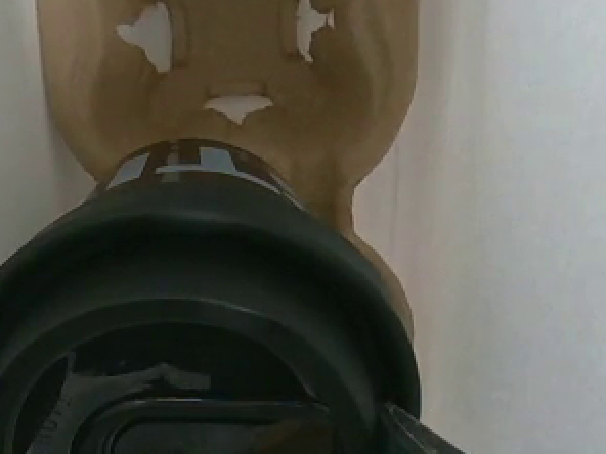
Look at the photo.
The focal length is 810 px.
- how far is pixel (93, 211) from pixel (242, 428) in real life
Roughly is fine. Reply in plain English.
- My estimate is 44 mm.
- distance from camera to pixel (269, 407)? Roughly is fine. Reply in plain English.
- That's 128 mm.
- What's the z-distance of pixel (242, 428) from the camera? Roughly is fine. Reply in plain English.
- Depth: 132 mm.
